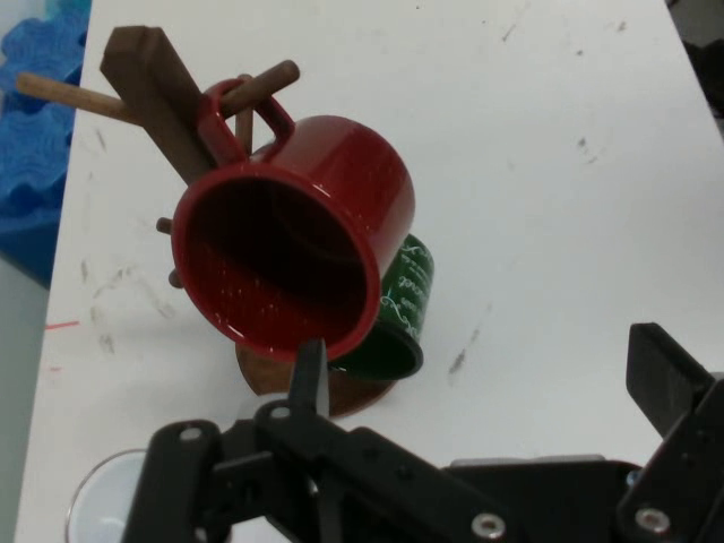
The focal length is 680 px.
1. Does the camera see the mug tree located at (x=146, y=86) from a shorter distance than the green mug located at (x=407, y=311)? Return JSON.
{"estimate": true}
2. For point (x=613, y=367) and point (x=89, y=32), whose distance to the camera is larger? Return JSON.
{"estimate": "point (x=89, y=32)"}
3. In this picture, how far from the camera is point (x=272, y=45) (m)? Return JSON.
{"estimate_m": 0.710}
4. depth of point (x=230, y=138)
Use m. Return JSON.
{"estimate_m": 0.282}
